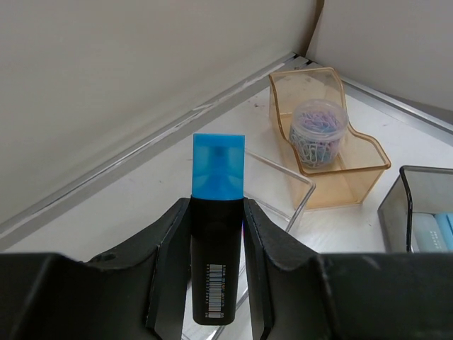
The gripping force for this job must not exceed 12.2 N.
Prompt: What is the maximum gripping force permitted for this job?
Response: The maximum permitted gripping force is 12.2 N.

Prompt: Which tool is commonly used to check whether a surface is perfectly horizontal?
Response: A spirit level

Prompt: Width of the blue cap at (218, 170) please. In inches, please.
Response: A grasp on the blue cap at (218, 170) requires a jaw opening of about 1.0 inches.

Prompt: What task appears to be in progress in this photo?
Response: A gripper appears to be moving an object among open bins on a white surface.

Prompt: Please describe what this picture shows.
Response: The picture shows black gripper fingers holding a slender black and blue object with a barcode, above a white surface with transparent bins, one of which is amber and contains a round container of small colourful items.

